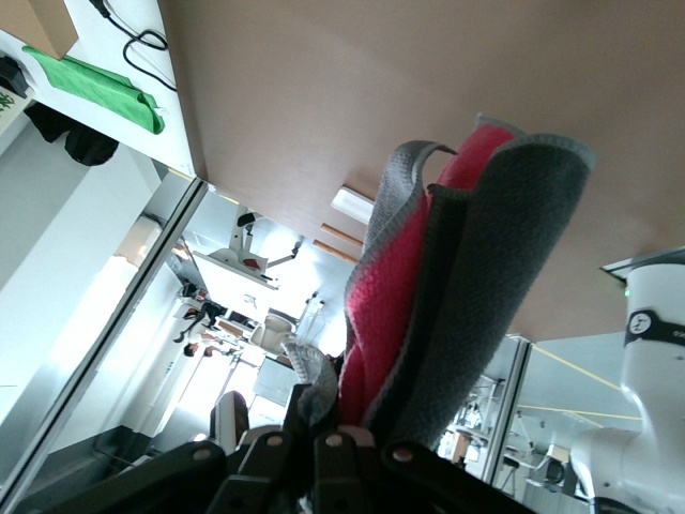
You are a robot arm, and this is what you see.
depth reading for pixel (229, 467)	112 millimeters
Euclidean pixel (664, 255)–pixel (584, 53)	448 millimeters
foreground pick, pixel (664, 255) vs pixel (556, 92)	pixel (556, 92)
range pixel (229, 467) to pixel (579, 165)	142 millimeters
nearest pick (pixel (579, 165), pixel (314, 356))	pixel (579, 165)
pixel (584, 53) z distance from camera	460 millimeters
depth reading for pixel (421, 345)	146 millimeters
pixel (421, 345) to pixel (556, 92) straight line	504 millimeters
